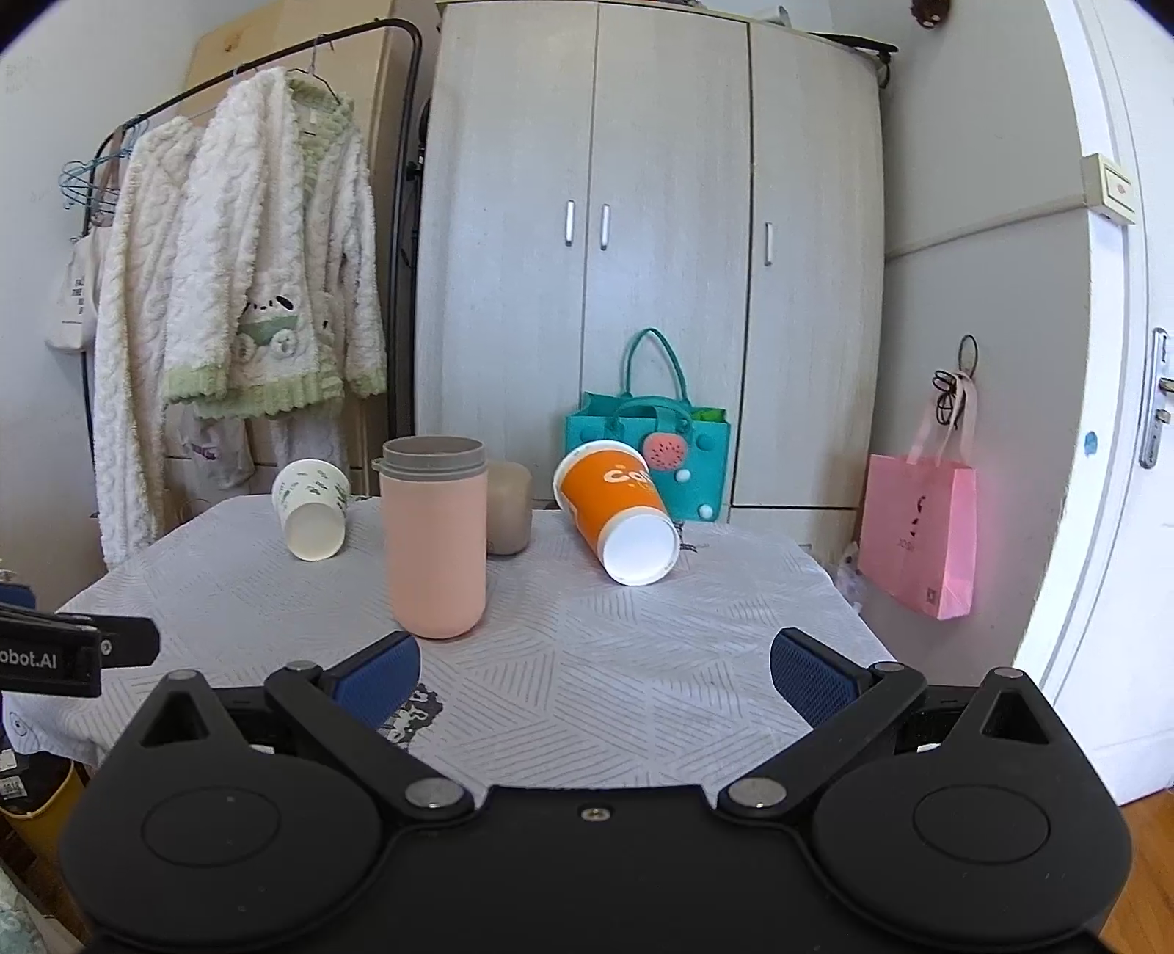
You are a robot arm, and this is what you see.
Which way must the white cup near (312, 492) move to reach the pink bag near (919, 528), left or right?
right

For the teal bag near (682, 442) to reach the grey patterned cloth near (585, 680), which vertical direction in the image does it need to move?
down

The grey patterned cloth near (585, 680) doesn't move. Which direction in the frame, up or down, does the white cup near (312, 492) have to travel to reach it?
down

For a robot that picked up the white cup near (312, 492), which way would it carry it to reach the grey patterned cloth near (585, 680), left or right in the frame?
right

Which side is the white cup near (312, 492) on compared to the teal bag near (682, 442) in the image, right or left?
left

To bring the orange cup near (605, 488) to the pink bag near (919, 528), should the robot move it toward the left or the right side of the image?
right

